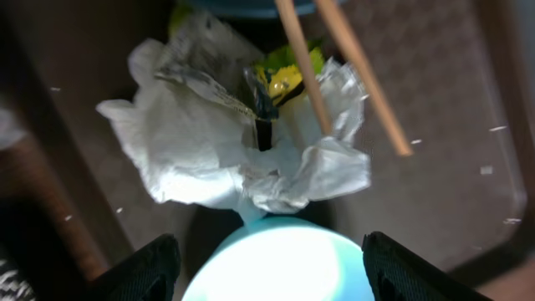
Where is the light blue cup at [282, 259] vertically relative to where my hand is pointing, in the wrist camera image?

down by 0.073 m

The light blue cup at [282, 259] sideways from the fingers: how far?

right by 0.010 m

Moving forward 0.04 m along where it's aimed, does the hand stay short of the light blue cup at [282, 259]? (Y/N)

Y

